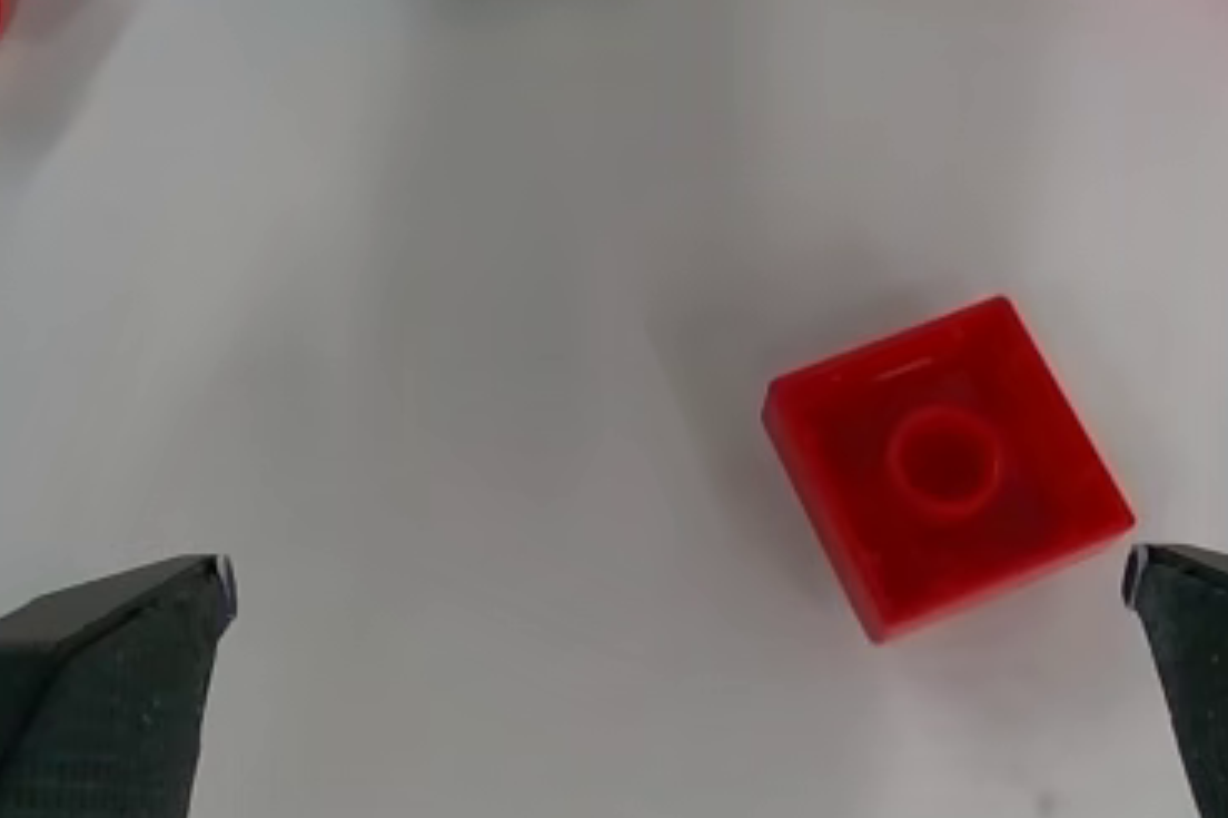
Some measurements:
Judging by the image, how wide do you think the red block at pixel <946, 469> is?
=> I'd put it at 3.4 centimetres.
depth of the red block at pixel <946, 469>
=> 15.7 centimetres, roughly.
